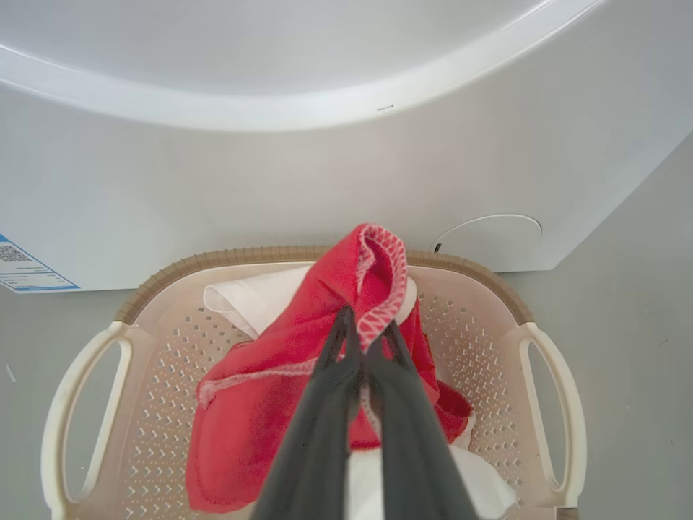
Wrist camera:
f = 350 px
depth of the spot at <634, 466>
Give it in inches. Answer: 12.7 inches
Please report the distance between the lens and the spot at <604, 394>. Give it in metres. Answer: 0.356 metres
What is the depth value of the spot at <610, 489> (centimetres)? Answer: 31.4 centimetres
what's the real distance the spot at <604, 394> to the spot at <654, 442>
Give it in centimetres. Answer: 7.1 centimetres
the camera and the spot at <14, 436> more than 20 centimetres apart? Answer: Yes
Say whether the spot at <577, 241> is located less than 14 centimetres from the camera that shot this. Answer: No
